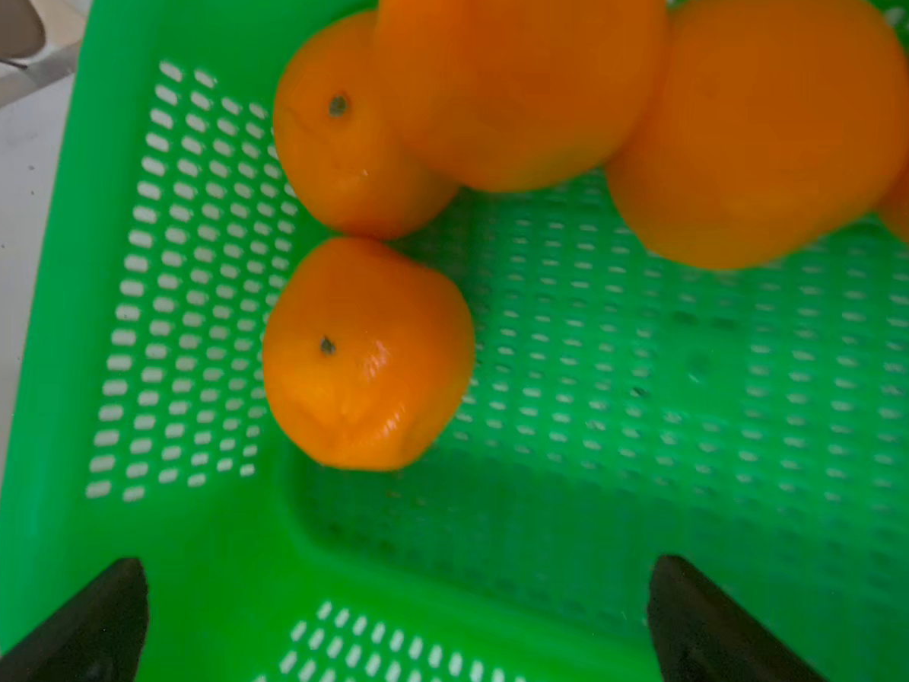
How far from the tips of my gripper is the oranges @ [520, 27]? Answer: roughly 0.119 m
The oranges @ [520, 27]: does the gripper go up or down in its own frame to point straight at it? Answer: up
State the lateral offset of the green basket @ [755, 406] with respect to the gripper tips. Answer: right: 0.120 m
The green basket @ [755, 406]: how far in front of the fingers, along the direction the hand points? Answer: roughly 0.076 m
